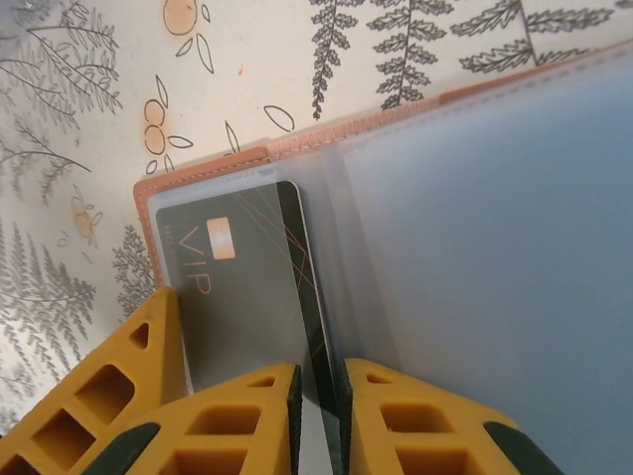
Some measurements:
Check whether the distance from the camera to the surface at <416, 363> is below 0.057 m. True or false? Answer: false
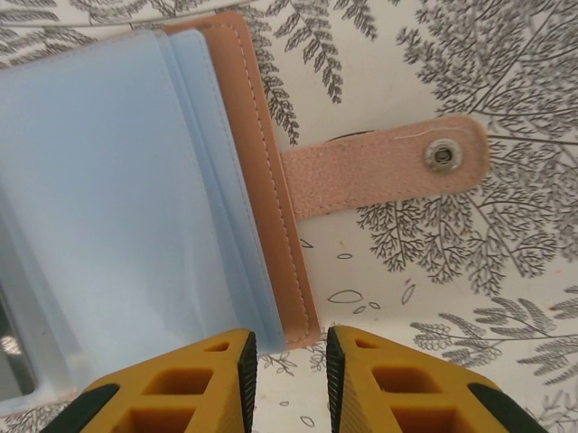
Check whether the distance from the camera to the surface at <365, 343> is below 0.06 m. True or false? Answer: false
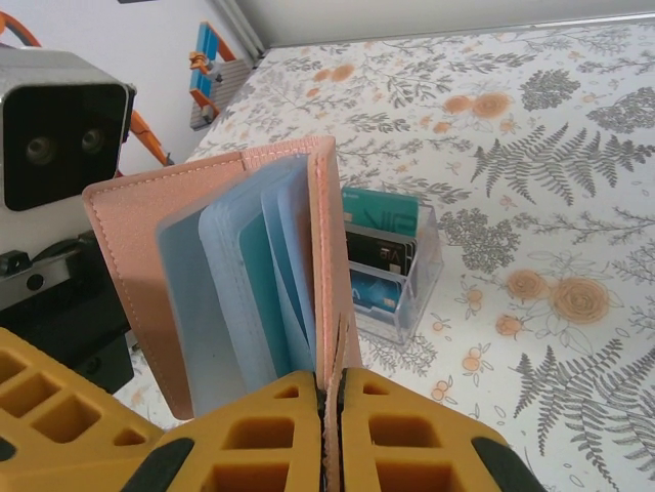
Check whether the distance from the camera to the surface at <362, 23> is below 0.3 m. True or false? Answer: false
